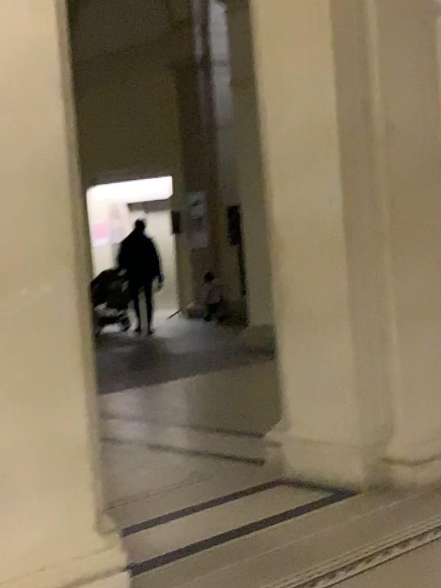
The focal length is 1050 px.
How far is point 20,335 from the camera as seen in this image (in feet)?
12.9

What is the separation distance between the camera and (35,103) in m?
3.95

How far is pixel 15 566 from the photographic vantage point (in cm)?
388

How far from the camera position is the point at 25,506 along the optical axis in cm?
391

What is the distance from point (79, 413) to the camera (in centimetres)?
408

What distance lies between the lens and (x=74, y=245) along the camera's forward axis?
4.07 m

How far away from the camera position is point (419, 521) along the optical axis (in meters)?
4.76

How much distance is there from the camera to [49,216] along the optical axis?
13.1ft
